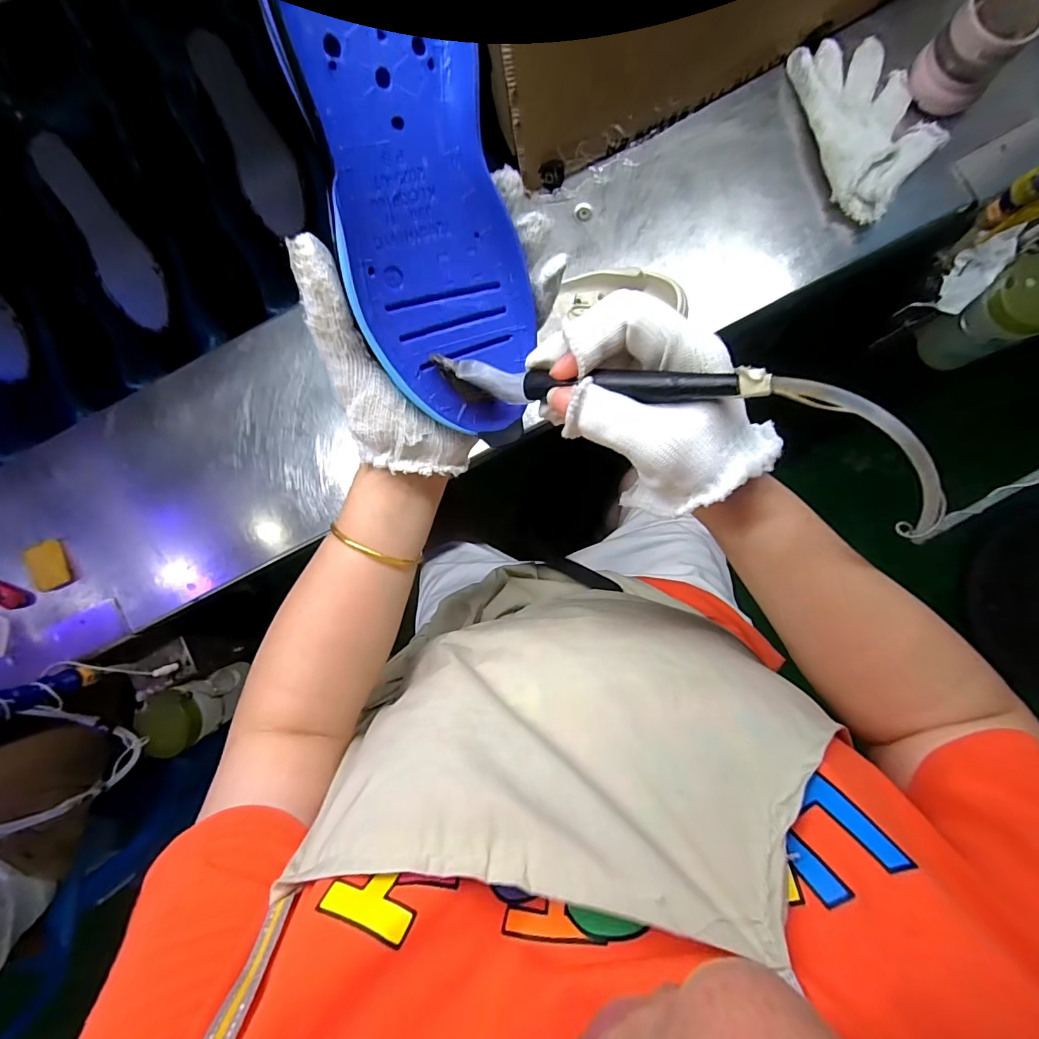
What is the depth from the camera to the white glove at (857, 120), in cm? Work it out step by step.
Edge pixels: (792, 52), (893, 198)
Real size across the view ~ 17.1 cm
Apparent size = sqrt((893 - 792)**2 + (198 - 52)**2) = 178 px
Focal length ~ 470 px
Distance = focal length * real size / apparent size = 470 * 17.1 / 178 = 45.2 cm
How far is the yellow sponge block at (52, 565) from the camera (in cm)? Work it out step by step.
Edge pixels: (41, 541), (59, 590)
Real size across the view ~ 5.7 cm
Apparent size = sqrt((59 - 41)**2 + (590 - 541)**2) = 52 px
Distance = focal length * real size / apparent size = 470 * 5.7 / 52 = 51.5 cm
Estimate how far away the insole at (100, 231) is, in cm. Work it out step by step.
Edge pixels: (40, 133), (164, 329)
Real size across the view ~ 26.5 cm
Apparent size = sqrt((164 - 40)**2 + (329 - 133)**2) = 232 px
Distance = focal length * real size / apparent size = 470 * 26.5 / 232 = 53.7 cm
